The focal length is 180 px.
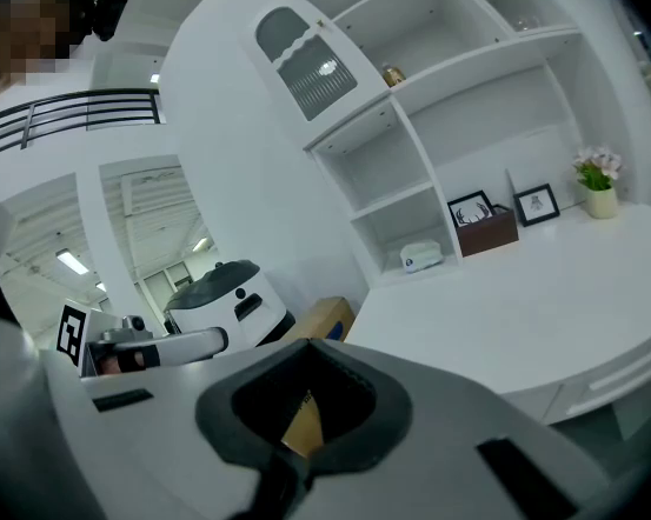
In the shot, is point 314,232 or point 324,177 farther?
point 314,232

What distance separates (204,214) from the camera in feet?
4.56

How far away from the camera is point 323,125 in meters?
0.43

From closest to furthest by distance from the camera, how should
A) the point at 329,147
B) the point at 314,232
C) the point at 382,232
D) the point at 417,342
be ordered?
the point at 417,342, the point at 329,147, the point at 382,232, the point at 314,232

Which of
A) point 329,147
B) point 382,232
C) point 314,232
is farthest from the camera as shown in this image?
point 314,232

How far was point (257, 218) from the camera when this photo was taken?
3.513ft

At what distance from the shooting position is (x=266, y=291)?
0.93 meters

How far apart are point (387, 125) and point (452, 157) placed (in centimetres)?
25.9

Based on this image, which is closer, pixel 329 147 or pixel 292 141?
pixel 329 147

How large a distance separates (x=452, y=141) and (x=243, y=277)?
3.489 ft

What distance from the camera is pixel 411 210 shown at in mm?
652

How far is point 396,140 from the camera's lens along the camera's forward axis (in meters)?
0.56

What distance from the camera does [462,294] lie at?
36.4 centimetres

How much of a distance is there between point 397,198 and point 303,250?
642 millimetres

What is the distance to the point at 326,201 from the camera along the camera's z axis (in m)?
0.81

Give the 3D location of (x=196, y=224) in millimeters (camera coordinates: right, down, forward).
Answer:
(-3165, -873, 3684)

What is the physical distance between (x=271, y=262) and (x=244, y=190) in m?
0.52

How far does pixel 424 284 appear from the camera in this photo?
18.68 inches

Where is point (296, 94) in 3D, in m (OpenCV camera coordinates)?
(-0.083, -0.509, 0.420)

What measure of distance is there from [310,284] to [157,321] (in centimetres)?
680.9

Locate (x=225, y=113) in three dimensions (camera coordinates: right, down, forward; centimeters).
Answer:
(-63.4, -95.0, 84.2)

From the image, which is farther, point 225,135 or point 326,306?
point 225,135

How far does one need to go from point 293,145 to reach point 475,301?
91.7 centimetres
